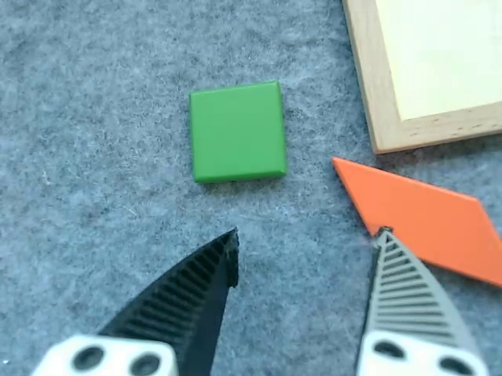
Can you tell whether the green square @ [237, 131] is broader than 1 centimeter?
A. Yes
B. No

A

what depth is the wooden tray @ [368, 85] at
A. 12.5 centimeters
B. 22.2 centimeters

A

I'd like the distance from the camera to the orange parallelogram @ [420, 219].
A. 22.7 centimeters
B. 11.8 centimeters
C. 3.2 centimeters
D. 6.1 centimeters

B

